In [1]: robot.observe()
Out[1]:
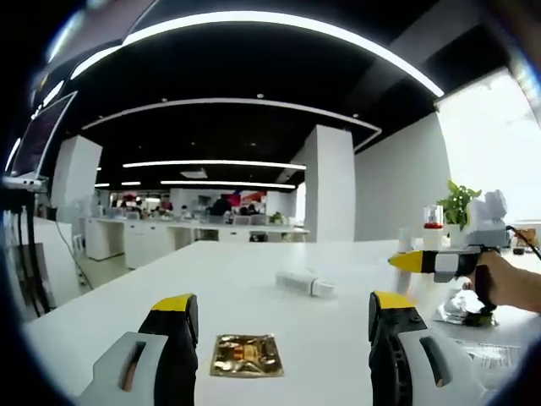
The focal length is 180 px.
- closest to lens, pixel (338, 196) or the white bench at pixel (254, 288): the white bench at pixel (254, 288)
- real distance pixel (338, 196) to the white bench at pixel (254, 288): 9 feet
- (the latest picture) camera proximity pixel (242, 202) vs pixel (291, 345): pixel (291, 345)
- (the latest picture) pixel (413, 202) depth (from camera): 7 feet
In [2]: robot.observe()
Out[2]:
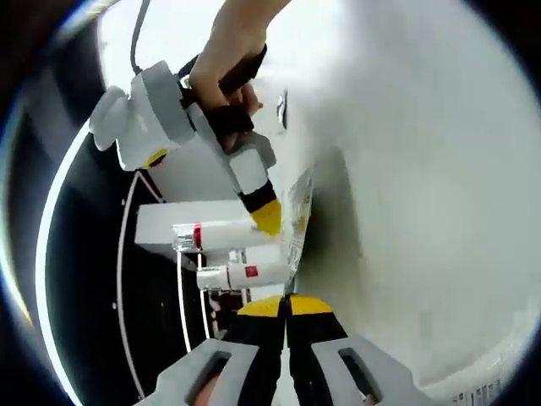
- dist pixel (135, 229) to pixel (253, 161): 11 feet
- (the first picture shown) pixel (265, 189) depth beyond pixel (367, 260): 15 feet
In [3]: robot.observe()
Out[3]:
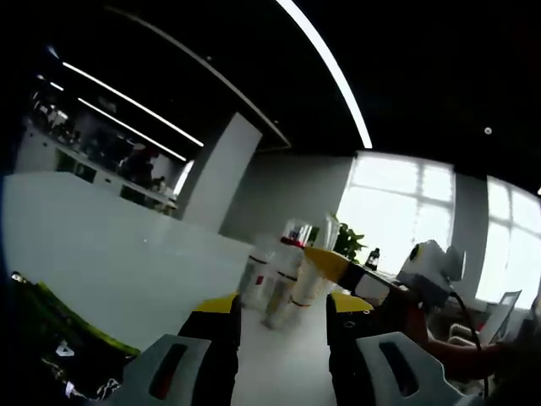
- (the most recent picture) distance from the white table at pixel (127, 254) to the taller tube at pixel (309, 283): 1 foot
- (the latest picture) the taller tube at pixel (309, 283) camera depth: 1 foot
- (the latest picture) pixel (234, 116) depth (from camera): 9 feet
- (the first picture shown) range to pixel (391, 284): 1 foot
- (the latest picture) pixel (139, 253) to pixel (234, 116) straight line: 10 feet
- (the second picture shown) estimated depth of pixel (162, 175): 10 feet
